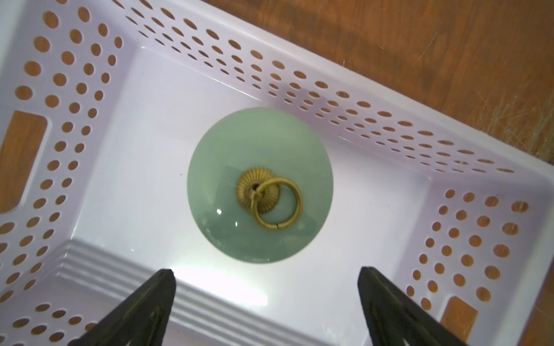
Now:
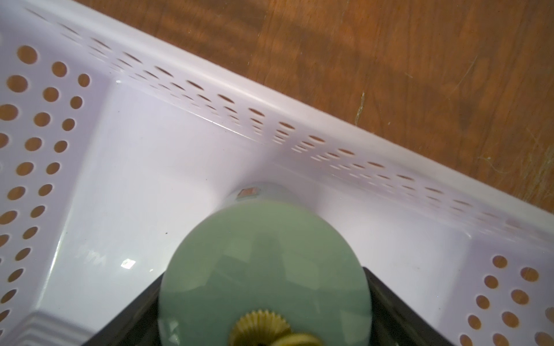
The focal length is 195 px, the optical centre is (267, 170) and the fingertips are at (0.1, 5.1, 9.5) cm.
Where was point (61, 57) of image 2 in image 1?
[104, 20]
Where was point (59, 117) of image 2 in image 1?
[99, 69]
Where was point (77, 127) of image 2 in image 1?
[110, 82]
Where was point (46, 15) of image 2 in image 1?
out of view
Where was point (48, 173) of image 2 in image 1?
[89, 116]
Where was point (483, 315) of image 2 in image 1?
[436, 236]
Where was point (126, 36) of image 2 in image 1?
out of view
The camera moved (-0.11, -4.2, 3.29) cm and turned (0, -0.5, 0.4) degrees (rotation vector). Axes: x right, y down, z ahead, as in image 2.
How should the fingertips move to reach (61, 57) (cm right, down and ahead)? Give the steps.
Same point in image 1: (104, 20)
Lens distortion: small
Corrected for the turn = (104, 20) rotated by (0, 0.5, -0.4) degrees = (106, 22)
Parallax in x = 106 - 61 = 45 px
Pixels from centre = 106 - 267 = -161 px
Depth = (focal length * move right - pixels from centre * move ahead) / parallax = (195 * (-0.11) - (-161) * 3.29) / 45 = (-21.45 - (-529.69)) / 45 = 508.24 / 45 = 11.3 cm
Right of the camera: about -12.1 cm
Down from the camera: about -6.1 cm
From the fingertips = (right, down, depth) - fingertips = (-12.1, -6.1, 11.3) - (0.1, 5.1, 9.5) = (-12.2, -11.2, 1.8) cm
Would closing now pinch that exact spot? no
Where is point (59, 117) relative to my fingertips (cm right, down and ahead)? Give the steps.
Same point in image 1: (99, 69)
Lens distortion: small, but non-square pixels can throw off triangulation
Depth by eye: about 12.1 cm
Right of the camera: about -13.0 cm
Down from the camera: about -3.1 cm
From the fingertips = (right, down, depth) - fingertips = (-13.0, -3.1, 12.1) - (0.1, 5.1, 9.5) = (-13.1, -8.2, 2.6) cm
Would closing now pinch that exact spot? no
